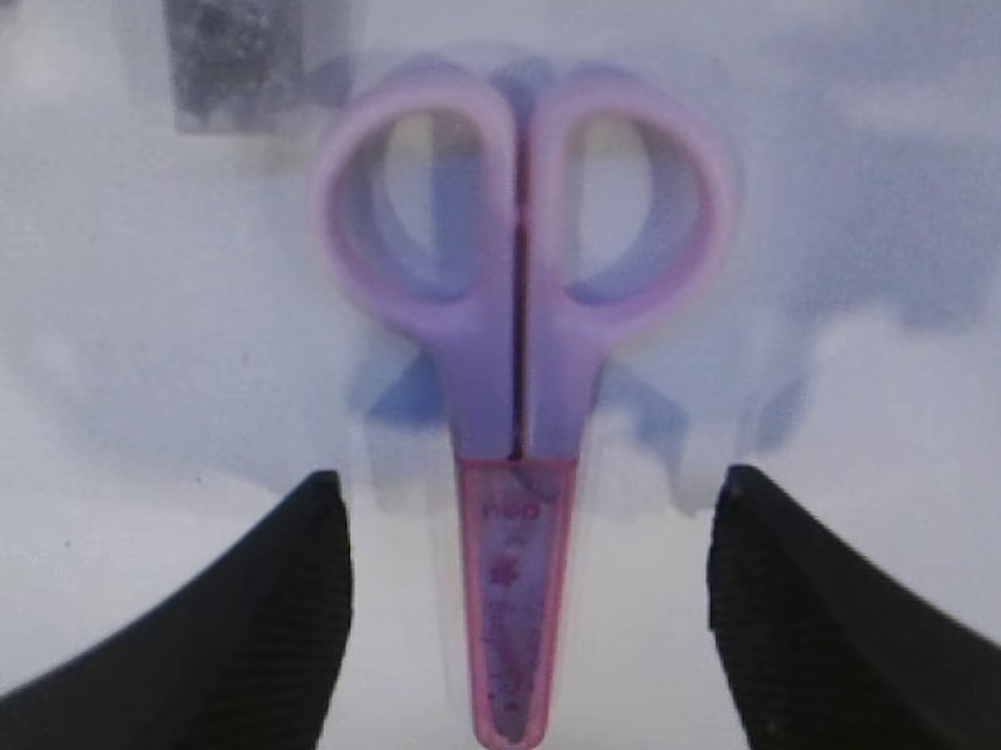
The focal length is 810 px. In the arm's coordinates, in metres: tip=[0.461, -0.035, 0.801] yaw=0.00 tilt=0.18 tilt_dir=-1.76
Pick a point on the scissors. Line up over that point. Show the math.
Scissors: pixel (523, 384)
Going straight down, the gripper lands at: (527, 484)
Error right in the picture ≈ 0.000 m
Error up in the picture ≈ 0.017 m
Picture right, in the arm's axes = (cos(yaw), sin(yaw)) = (cos(0.00), sin(0.00)) = (1.000, 0.000)
Picture up, in the arm's axes = (-sin(yaw), cos(yaw)) = (0.000, 1.000)
Move = error right × picture right + error up × picture up = 0.000 × (1.000, 0.000) + 0.017 × (0.000, 1.000) = (0.000, 0.017) m
New position = tip + move = (0.461, -0.035) + (0.000, 0.017) = (0.461, -0.018) m
Length of the move = √(0.000² + 0.017²) = 0.017 m
Lined up before moving (within 0.02 m)? 0.017 < 0.02, so yes
